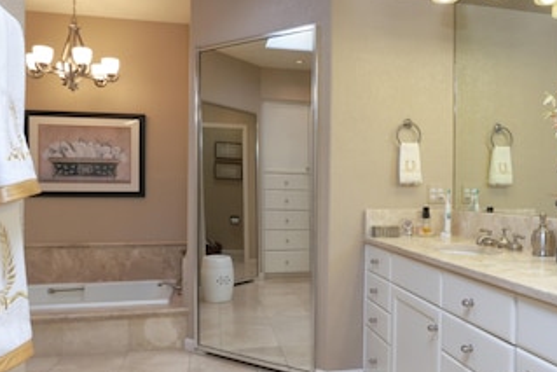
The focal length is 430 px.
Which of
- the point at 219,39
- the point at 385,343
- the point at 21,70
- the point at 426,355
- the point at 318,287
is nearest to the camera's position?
the point at 21,70

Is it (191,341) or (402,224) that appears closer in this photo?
(402,224)

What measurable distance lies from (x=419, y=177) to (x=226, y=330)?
1700mm

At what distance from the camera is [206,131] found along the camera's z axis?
10.2 feet

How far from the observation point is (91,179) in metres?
4.13

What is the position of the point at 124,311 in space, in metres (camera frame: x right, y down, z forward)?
(-1.07, 0.91, 3.24)

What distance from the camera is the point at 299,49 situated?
2.70 metres

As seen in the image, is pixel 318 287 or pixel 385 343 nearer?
pixel 385 343

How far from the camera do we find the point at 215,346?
307 cm

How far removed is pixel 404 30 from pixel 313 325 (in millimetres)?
1871

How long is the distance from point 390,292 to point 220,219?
1365 mm

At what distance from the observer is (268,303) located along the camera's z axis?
292 centimetres

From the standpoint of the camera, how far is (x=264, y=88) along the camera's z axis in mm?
2877

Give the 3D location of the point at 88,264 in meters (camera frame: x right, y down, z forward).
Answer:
(-1.63, 0.70, 4.01)

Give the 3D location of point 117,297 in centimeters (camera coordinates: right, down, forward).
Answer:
(-137, 99, 396)

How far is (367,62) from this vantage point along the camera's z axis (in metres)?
2.54

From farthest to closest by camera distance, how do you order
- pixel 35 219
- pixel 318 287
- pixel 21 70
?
pixel 35 219 > pixel 318 287 > pixel 21 70

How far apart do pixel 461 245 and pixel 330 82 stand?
46.0 inches

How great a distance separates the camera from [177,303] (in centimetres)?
350

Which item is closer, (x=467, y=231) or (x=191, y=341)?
(x=467, y=231)

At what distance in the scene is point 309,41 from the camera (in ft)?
8.64

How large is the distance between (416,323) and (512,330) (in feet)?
2.17

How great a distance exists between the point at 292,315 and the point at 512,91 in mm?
1845
